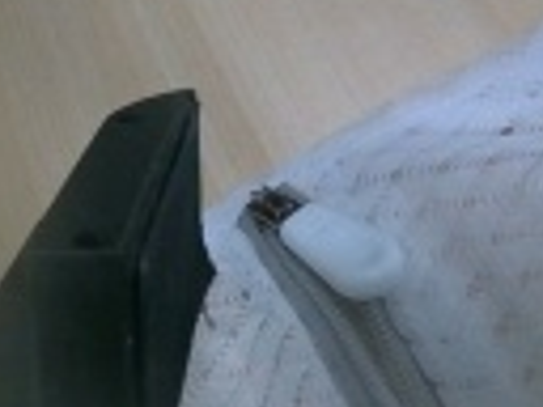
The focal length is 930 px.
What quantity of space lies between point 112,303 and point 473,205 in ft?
0.262

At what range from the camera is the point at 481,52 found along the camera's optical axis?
0.514 ft

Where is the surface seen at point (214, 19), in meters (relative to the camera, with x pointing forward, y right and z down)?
(0.171, -0.011, -0.035)

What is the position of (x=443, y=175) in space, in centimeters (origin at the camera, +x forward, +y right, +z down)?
(14.4, 2.7, -0.5)

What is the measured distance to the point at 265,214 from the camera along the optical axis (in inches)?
5.60

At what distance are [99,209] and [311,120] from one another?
8.3 centimetres

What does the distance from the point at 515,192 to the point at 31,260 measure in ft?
0.281

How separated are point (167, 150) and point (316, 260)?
0.162ft

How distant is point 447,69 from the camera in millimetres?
156

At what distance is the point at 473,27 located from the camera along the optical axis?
159mm

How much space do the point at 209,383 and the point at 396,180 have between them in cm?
4.2

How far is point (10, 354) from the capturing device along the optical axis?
66 millimetres

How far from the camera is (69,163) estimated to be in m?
0.162

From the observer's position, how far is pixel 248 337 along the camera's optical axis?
0.461 ft

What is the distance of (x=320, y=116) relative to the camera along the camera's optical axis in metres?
0.157

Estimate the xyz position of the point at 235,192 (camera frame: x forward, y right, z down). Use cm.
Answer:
(15.2, -0.6, -0.2)

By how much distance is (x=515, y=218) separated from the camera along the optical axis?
0.135 metres
